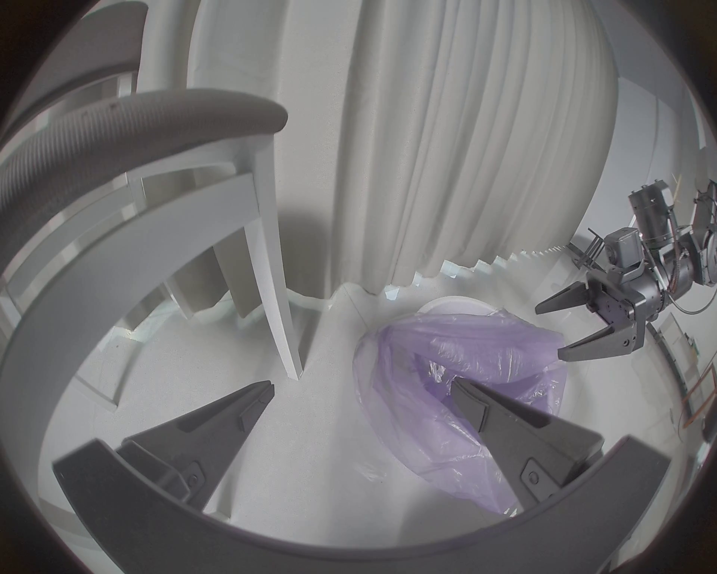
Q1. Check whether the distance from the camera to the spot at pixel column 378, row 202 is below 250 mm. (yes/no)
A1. no

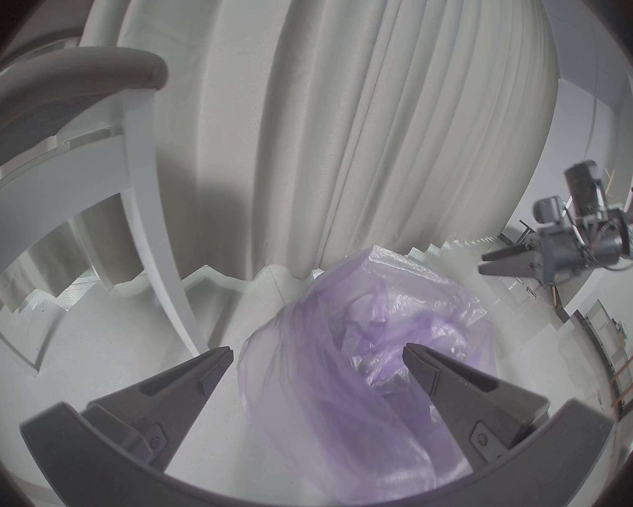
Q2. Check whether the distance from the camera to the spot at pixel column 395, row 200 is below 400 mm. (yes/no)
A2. no

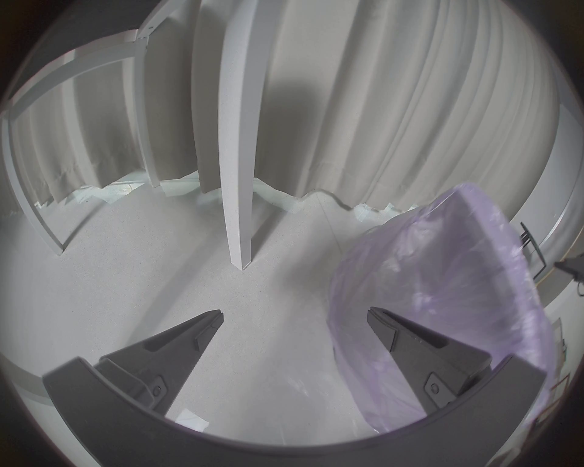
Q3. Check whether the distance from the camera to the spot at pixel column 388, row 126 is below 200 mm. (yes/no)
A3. no

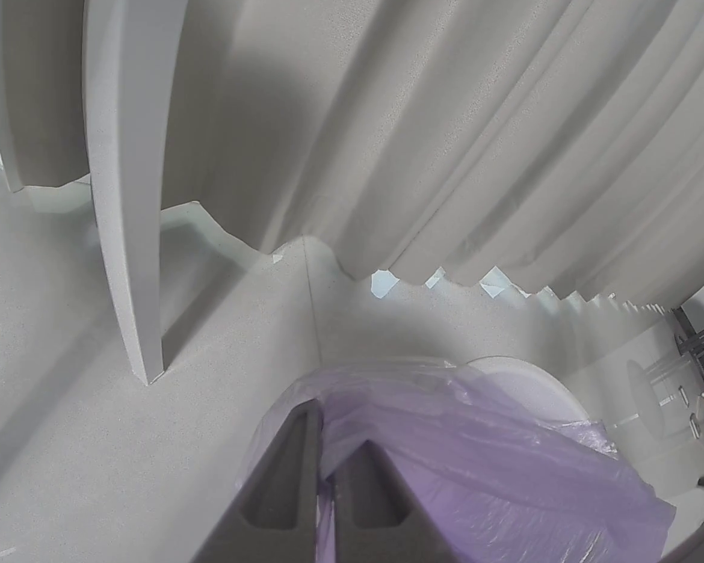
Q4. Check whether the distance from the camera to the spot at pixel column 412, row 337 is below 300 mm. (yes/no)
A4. no

